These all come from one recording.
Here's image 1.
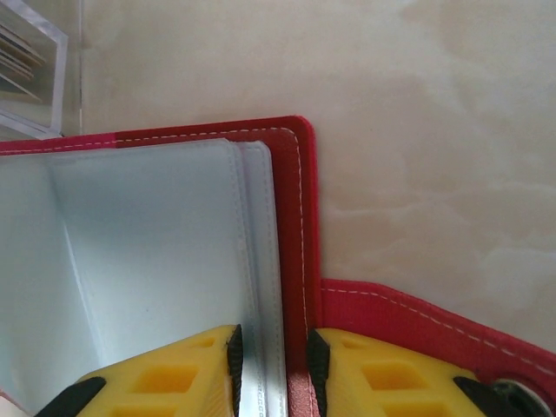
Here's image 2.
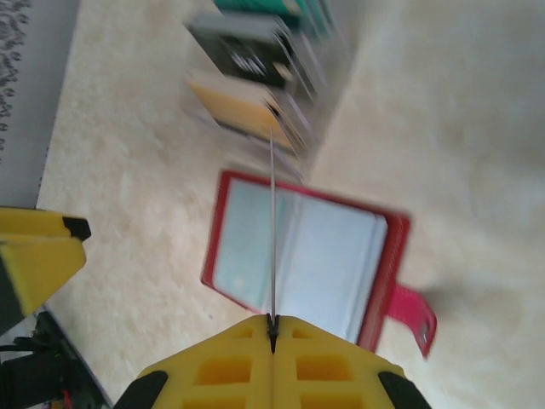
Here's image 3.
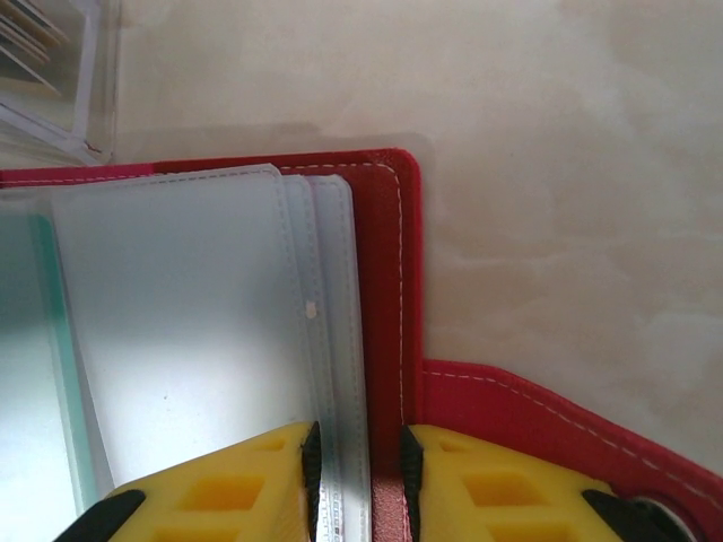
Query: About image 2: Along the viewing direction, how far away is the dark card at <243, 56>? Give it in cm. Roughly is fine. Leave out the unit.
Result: 22
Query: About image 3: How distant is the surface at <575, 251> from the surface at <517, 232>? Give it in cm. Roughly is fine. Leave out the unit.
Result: 1
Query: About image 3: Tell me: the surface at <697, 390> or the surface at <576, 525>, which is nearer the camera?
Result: surface at <576, 525>
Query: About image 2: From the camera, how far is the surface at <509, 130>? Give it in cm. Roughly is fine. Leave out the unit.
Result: 17
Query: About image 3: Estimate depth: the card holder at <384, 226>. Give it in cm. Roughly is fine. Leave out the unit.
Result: 8
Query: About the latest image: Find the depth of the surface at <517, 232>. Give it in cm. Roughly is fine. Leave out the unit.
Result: 8
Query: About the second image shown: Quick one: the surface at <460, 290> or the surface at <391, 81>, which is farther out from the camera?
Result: surface at <391, 81>
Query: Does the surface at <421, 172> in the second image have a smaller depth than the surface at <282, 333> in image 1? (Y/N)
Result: N.
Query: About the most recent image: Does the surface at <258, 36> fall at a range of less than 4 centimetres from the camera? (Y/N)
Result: N.
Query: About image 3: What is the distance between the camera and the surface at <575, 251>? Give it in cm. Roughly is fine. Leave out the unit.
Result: 8
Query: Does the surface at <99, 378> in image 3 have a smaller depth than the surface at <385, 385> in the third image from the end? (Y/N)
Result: N.
